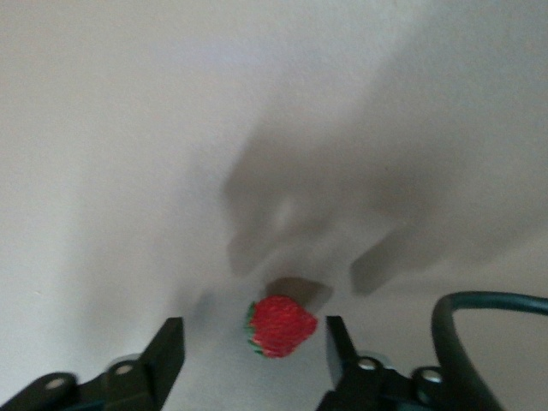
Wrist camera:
required lateral move for the small red strawberry at (278, 324) = right
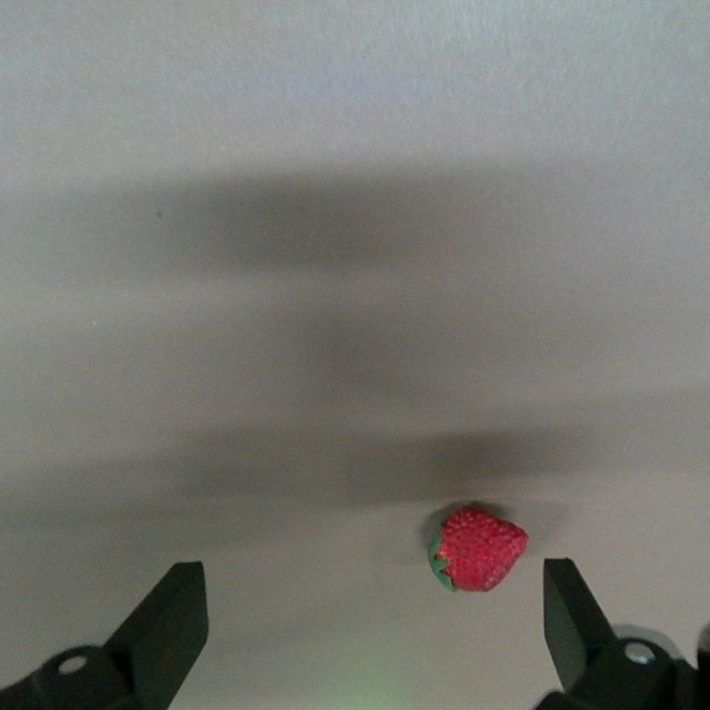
required lateral move for the small red strawberry at (478, 546) = right
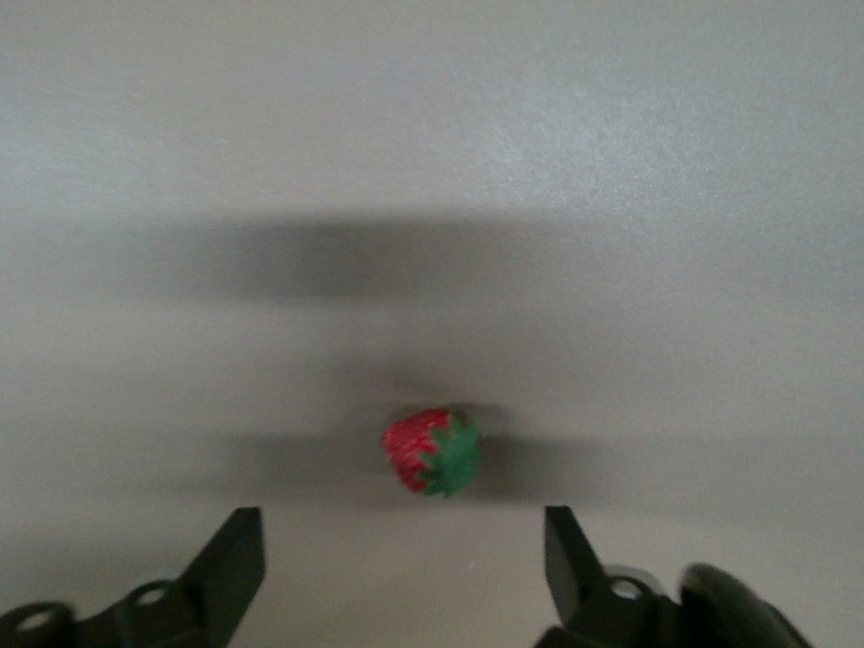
required lateral move for the red strawberry at (434, 452) = right
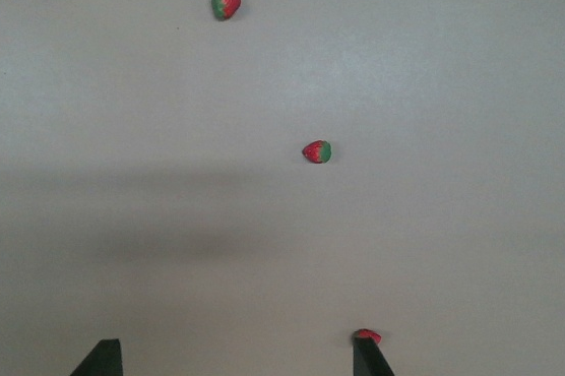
required lateral move for the tiny red green-capped strawberry at (226, 2) = left
